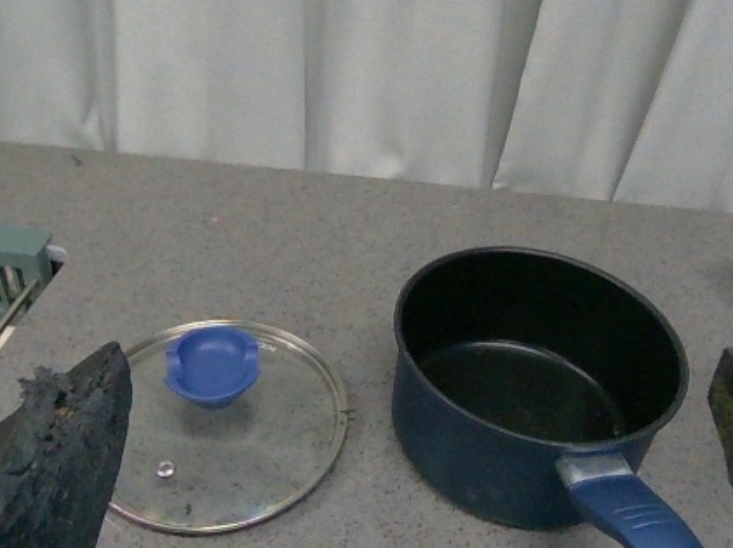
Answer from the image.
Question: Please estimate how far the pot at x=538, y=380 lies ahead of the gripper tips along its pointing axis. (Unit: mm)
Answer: 296 mm

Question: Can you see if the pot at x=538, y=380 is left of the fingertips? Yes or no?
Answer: no

